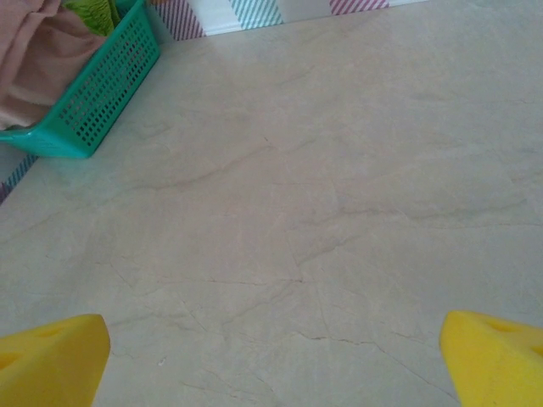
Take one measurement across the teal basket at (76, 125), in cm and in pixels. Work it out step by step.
True size ≈ 32.0 cm
Opposite edges: (35, 154), (150, 29)
Size in the image = √((150 − 35)² + (154 − 29)²) = 170 px
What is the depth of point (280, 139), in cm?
42.4
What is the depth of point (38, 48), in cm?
46.6
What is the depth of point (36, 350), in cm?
7.0
